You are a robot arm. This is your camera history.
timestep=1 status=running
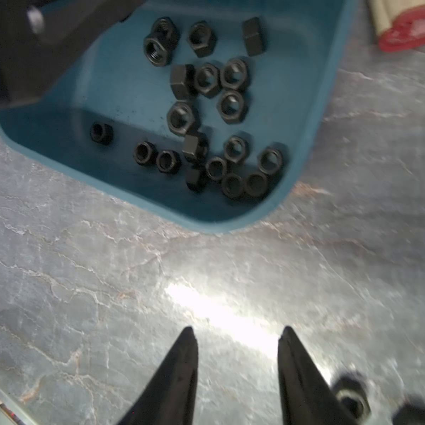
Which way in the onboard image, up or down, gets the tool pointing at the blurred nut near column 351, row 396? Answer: In my own camera frame, to point at the blurred nut near column 351, row 396 I have to go down.
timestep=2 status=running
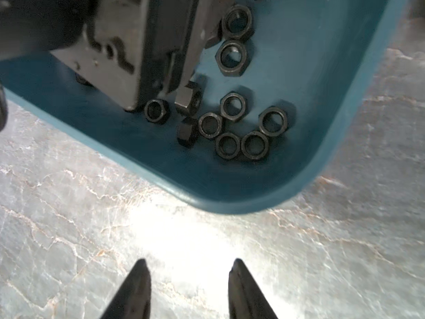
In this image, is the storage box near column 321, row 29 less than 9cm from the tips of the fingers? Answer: No.
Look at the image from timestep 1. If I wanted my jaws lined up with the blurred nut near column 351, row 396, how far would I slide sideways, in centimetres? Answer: To be in line with the blurred nut near column 351, row 396, the fingertips should slide 7.6cm to the right.
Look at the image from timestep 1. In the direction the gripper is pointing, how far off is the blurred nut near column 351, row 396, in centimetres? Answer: The remaining forward travel before the fingers are even with the blurred nut near column 351, row 396 is 2.5cm.
